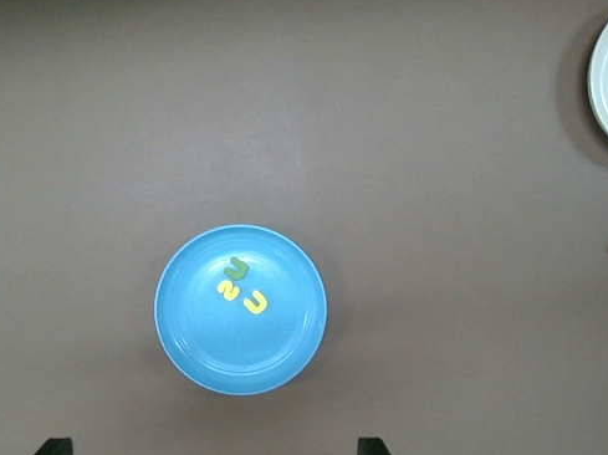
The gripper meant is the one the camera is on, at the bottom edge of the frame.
how far in front of the tool tip is the blue plate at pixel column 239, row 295, along the approach
A. 0.41 m
B. 0.24 m
A.

